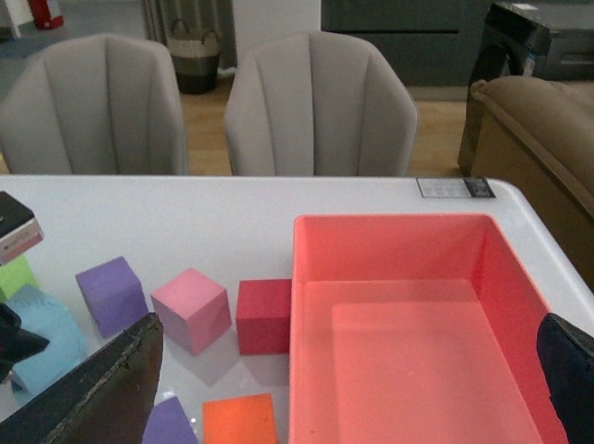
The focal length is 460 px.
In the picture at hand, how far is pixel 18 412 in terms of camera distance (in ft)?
0.229

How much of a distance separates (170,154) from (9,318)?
92.8cm

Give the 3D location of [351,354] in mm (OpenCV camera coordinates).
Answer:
(64, 154, 524)

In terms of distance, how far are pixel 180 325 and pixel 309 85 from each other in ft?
2.601

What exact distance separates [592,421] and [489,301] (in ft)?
1.703

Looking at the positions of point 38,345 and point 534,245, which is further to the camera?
point 534,245

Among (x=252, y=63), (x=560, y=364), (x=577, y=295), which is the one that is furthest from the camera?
(x=252, y=63)

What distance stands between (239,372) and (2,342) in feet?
0.787

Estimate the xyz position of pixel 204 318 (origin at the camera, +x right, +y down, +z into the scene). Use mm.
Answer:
(-101, 106, 502)

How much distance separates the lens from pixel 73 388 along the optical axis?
74 millimetres

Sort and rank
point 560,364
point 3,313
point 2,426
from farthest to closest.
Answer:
point 3,313 > point 560,364 > point 2,426

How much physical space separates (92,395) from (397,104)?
43.02 inches

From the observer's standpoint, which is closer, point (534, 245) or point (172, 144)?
point (534, 245)

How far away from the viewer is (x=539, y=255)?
2.248 feet

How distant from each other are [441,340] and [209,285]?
0.930 feet

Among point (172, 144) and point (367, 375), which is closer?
point (367, 375)

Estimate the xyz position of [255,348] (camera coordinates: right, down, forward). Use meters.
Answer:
(-0.047, 0.146, 0.522)

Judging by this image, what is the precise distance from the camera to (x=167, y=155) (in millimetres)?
1262

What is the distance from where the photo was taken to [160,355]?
0.323ft

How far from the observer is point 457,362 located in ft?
1.683

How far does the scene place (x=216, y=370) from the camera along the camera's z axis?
518mm

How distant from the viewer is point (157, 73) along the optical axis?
1209 millimetres

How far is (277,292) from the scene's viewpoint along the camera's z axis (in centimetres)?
51.7
